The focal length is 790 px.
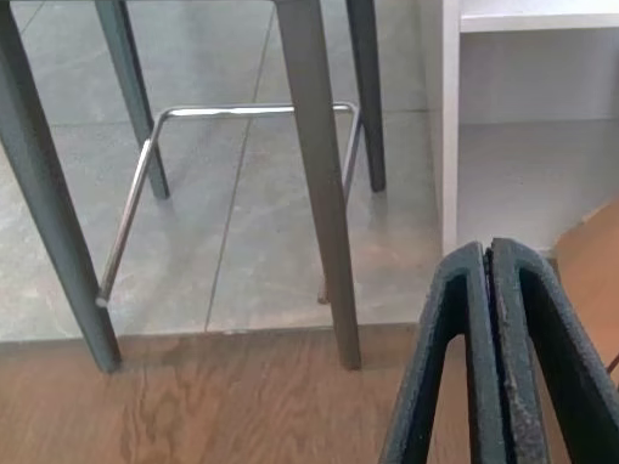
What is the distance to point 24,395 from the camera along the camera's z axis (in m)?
1.10

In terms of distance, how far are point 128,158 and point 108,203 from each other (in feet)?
0.44

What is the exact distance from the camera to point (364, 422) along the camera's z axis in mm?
990

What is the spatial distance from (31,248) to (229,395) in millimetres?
482

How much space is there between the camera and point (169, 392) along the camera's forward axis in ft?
3.52

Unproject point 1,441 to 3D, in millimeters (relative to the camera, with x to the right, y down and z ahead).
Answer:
(-388, 270, 1048)

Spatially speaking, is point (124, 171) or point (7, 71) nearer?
point (7, 71)

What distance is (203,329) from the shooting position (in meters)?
1.15

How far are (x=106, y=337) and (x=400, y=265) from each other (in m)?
0.43

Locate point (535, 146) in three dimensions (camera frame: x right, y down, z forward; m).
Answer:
(0.354, -0.135, 1.199)

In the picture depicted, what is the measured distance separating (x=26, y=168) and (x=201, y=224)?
17.51 inches

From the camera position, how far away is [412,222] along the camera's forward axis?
4.189ft

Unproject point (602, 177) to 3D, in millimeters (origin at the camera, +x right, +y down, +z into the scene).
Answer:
(435, -82, 1123)

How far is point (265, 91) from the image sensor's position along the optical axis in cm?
165.9

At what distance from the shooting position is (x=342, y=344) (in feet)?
3.40

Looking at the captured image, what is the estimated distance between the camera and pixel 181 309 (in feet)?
3.91

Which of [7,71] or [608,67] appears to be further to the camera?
[608,67]

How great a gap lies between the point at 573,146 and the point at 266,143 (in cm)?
57.5

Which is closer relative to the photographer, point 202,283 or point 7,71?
point 7,71

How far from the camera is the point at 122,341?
1.16 metres

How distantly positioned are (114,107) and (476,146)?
79.2cm
